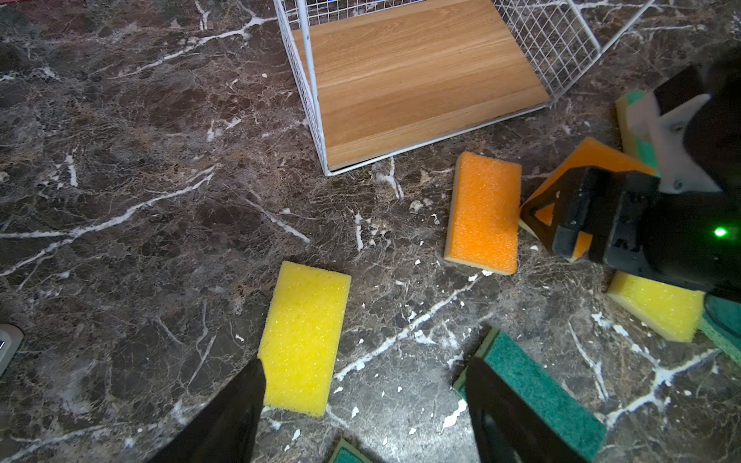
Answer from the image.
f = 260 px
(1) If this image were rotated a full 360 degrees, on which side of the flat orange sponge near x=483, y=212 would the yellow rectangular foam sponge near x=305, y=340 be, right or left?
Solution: left
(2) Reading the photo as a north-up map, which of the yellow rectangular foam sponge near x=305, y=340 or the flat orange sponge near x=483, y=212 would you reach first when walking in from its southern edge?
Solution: the yellow rectangular foam sponge
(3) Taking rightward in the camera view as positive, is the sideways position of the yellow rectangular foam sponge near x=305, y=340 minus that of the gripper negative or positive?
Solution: negative
